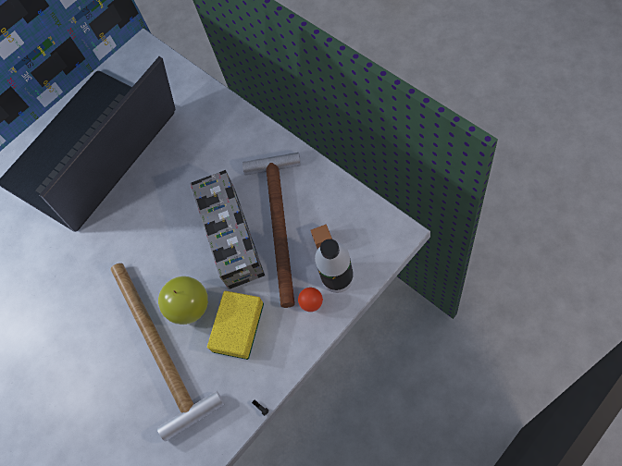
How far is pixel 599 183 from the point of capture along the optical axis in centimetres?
214.6

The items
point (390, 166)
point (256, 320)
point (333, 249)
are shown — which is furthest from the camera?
point (390, 166)

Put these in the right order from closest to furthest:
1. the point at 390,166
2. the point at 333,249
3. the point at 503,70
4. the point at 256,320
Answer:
the point at 333,249 → the point at 256,320 → the point at 390,166 → the point at 503,70

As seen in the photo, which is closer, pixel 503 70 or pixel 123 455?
pixel 123 455

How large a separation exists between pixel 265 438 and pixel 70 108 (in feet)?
3.631

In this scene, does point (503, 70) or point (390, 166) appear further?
point (503, 70)

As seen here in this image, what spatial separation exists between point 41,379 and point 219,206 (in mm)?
432

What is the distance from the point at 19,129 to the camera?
1.381 metres

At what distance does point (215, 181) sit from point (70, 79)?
17.92 inches

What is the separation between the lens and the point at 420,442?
1.886m

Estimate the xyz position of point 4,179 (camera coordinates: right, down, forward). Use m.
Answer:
(-0.613, -0.107, 1.329)

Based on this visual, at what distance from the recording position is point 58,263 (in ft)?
4.090

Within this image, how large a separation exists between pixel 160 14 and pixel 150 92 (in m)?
1.685

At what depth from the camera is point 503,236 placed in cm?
211.5

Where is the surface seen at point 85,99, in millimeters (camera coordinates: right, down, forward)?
(-473, -281, 1389)

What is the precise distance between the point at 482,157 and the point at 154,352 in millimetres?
669

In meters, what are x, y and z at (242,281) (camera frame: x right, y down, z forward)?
(-0.121, 0.087, 1.168)

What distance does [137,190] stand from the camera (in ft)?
4.236

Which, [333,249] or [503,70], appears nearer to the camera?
[333,249]

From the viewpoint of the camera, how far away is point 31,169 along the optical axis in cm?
133.1

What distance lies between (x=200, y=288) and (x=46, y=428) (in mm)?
348

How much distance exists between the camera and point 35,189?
4.298 ft

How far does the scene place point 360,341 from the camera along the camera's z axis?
6.675 feet
